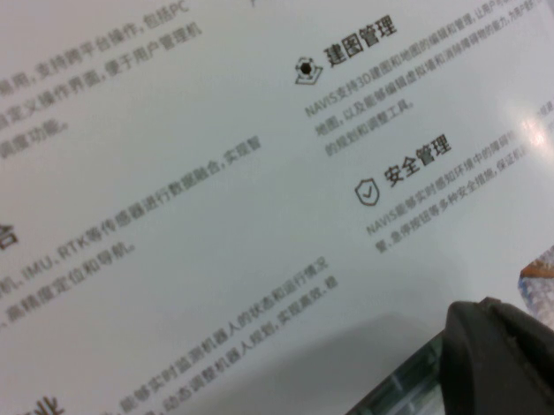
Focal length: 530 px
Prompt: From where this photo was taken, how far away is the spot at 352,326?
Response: 125 millimetres

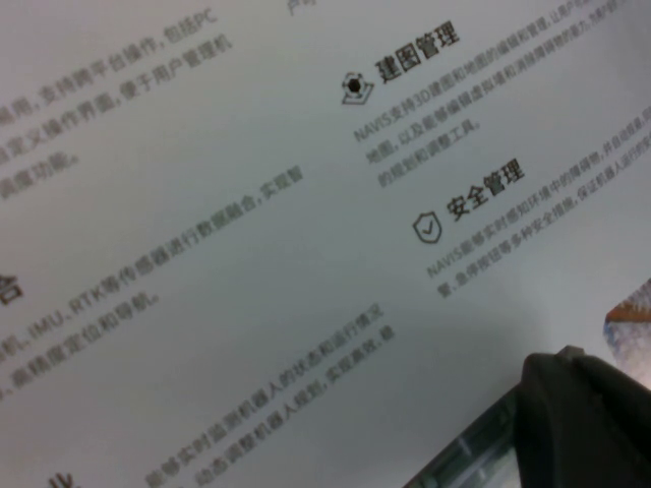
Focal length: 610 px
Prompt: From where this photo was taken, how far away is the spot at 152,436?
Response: 106 millimetres

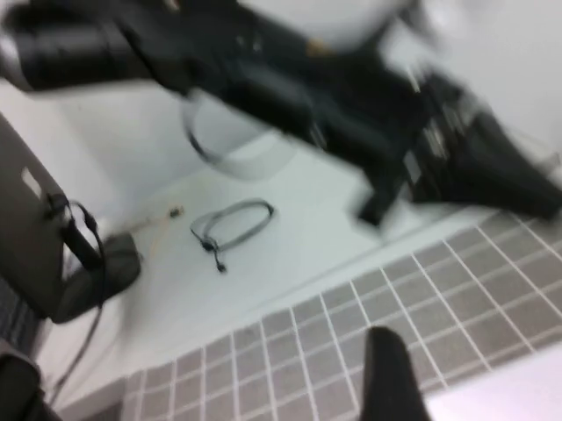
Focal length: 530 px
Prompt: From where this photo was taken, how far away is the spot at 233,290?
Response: 717 millimetres

